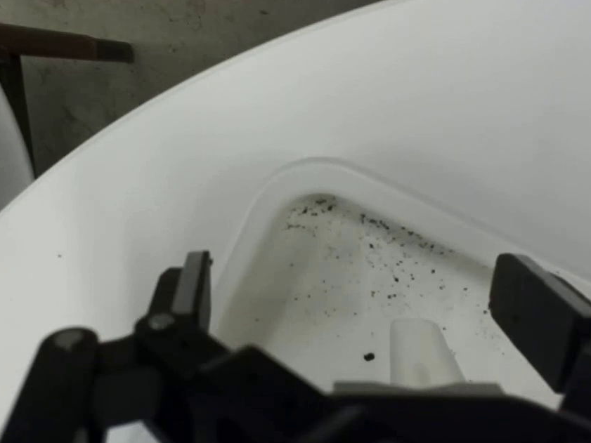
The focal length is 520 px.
Operator: From where this photo was taken, how far away is pixel (294, 64)? Answer in cm.
Robot: 21.8
Operator: From this vantage point, how far off is pixel (431, 392)? Answer in cm.
Robot: 10.1
Operator: Which one is closer to the lens, pixel (232, 383) or pixel (5, 223), in this image?
Robot: pixel (232, 383)
Operator: How far back from the lens is pixel (442, 101)? Answer in cm.
Robot: 21.4
Operator: What distance separates pixel (176, 360) from the camera? Answer in cm.
Robot: 10.3
